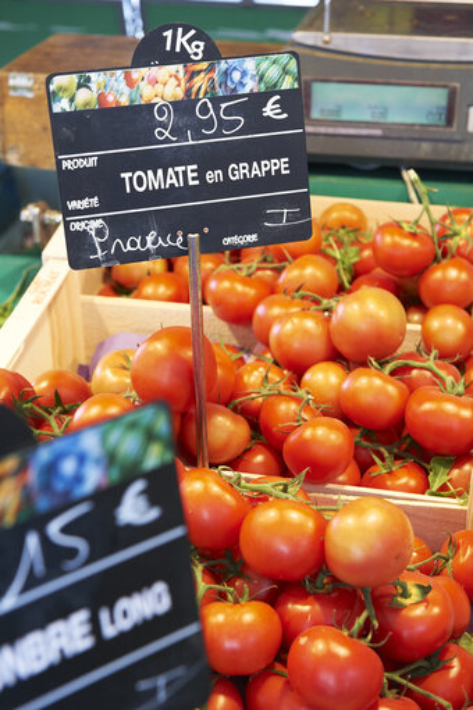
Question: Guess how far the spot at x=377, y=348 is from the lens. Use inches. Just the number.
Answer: 46.3

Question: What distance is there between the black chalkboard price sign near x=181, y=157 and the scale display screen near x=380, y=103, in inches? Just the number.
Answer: 26.8

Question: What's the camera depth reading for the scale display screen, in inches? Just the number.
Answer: 64.8

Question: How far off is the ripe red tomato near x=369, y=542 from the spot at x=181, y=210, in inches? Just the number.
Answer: 11.9

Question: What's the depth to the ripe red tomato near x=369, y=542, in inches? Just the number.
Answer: 35.5

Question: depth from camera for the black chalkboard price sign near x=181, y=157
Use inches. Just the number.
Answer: 40.3

